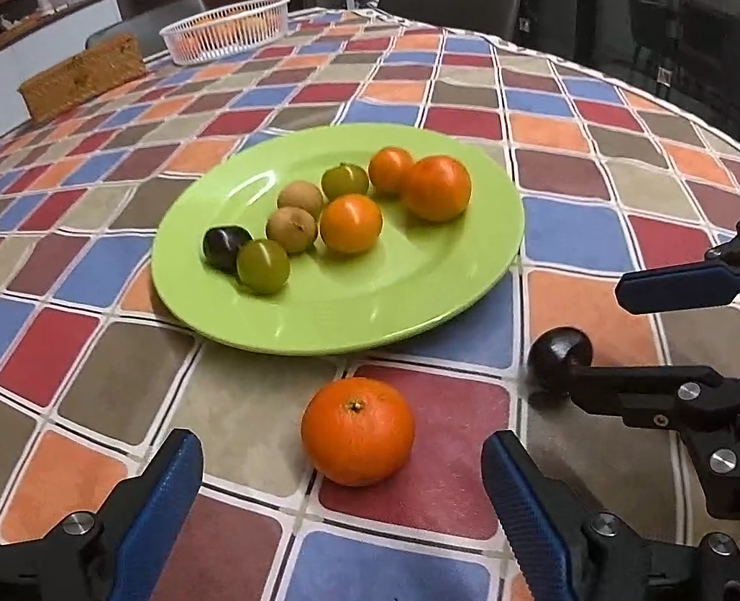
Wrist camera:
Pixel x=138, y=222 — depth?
About 30.2 cm.
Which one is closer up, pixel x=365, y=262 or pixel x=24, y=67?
It's pixel x=365, y=262.
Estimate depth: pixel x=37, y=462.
I'd say 16.5 cm.
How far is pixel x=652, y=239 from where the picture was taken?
Around 24.2 cm.
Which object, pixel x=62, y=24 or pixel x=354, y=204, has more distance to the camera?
The more distant is pixel x=62, y=24.
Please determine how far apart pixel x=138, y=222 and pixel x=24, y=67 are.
It comes to 168.6 cm.
